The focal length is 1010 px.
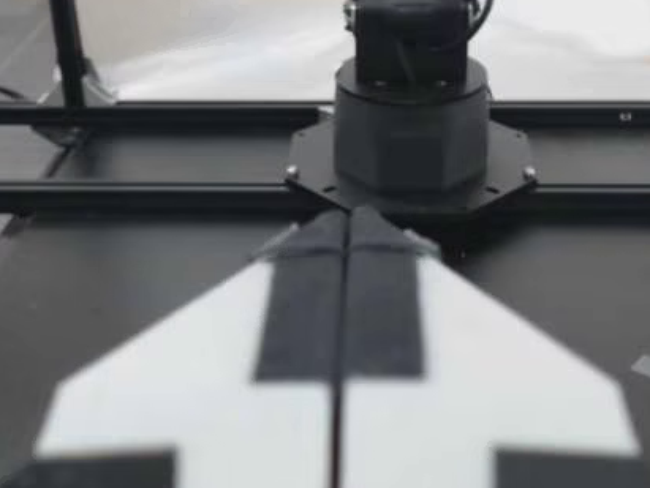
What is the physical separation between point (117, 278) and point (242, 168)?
7.66 inches

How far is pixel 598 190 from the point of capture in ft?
2.587

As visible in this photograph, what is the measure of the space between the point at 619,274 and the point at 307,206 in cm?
24.2

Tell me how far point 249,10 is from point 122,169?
0.712ft

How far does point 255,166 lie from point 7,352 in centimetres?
30.5

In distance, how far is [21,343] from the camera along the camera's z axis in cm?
66.6

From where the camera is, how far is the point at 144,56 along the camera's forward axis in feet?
3.272

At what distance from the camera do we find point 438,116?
0.732 metres

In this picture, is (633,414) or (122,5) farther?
(122,5)

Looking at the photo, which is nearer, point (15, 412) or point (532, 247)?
point (15, 412)

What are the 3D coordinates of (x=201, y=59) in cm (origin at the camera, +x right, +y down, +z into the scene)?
(-12.3, -18.5, 100.7)

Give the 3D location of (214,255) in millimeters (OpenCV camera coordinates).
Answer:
(-83, 8, 759)

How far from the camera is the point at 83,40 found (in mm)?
972

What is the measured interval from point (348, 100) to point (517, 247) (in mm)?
167

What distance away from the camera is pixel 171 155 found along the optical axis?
91.4 cm

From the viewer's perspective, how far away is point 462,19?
701 mm

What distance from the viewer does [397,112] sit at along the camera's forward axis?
732 millimetres

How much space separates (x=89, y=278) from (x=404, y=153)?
0.815ft

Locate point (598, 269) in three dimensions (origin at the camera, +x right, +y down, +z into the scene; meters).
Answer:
(0.197, 0.018, 0.724)

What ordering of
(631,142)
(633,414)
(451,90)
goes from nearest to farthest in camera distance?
(633,414)
(451,90)
(631,142)

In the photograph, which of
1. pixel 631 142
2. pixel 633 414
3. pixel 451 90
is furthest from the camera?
pixel 631 142

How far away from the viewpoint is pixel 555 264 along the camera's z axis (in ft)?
2.399

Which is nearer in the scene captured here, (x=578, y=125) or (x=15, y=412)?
(x=15, y=412)
